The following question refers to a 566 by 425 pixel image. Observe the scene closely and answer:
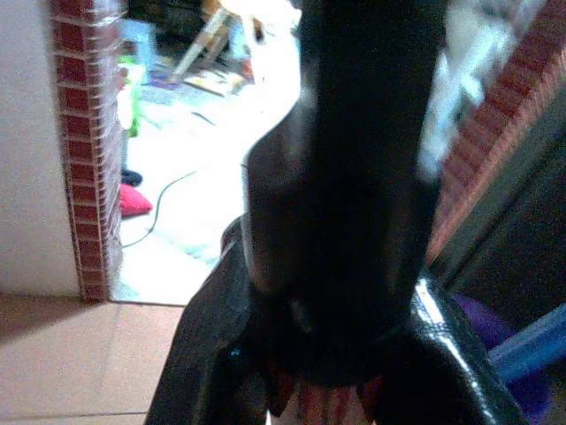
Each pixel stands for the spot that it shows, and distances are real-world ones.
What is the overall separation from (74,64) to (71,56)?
12mm

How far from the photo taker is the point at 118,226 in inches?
37.29

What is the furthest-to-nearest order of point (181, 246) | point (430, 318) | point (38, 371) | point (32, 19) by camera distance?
point (181, 246) → point (38, 371) → point (32, 19) → point (430, 318)

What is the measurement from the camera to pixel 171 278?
1055 millimetres

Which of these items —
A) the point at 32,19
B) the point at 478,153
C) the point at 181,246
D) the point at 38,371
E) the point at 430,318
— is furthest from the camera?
the point at 181,246

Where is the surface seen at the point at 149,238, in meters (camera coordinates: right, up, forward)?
(-0.436, -0.088, 1.156)

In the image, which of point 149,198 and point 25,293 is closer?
point 25,293

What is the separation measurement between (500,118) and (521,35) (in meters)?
0.200

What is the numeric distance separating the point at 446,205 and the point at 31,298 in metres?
1.125

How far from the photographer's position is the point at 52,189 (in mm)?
737

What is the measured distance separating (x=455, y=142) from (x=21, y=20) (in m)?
1.018

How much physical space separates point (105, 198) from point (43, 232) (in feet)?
0.566

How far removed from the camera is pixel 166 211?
1.276 metres

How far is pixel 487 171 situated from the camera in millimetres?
907

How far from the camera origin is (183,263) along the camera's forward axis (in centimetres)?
111.3

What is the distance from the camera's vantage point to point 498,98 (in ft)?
2.986

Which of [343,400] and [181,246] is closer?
[343,400]

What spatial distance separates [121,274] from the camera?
3.348 feet

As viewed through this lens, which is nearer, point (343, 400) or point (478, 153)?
point (343, 400)

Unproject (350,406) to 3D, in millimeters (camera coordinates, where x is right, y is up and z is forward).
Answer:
(12, -36, 66)

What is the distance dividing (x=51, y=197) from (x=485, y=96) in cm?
107.2

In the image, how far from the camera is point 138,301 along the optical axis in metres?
0.967

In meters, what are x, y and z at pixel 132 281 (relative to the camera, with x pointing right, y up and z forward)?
(-0.431, -0.197, 1.010)
